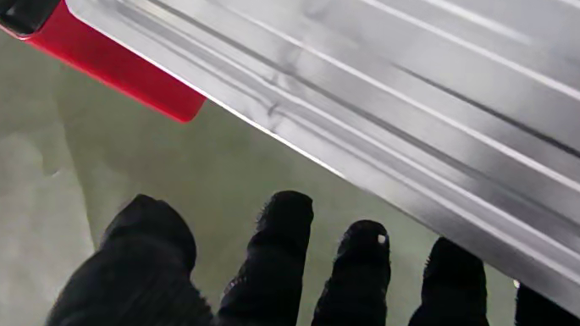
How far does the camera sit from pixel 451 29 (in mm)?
135

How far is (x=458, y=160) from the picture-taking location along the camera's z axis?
5.28 inches

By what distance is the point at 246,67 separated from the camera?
15.7 centimetres

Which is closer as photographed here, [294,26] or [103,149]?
[294,26]

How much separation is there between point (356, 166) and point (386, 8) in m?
0.050

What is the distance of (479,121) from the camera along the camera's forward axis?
13.2 centimetres

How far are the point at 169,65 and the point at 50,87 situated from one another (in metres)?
0.609

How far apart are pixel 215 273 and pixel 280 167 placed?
0.528 ft

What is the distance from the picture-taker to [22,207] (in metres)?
0.663

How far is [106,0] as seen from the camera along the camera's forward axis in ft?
0.581

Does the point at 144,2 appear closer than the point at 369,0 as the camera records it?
No

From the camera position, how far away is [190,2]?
6.57 inches

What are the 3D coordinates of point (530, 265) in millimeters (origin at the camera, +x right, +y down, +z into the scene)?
(68, 29, 126)

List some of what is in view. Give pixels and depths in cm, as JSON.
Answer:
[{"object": "ribbed tray", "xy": [433, 24], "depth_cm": 13.6}]

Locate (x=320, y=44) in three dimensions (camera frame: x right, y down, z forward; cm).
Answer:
(1.0, -3.8, 14.9)

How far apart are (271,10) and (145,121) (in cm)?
54.0

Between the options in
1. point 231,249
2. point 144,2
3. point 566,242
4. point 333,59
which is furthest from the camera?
point 231,249

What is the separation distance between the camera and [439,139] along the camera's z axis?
136mm
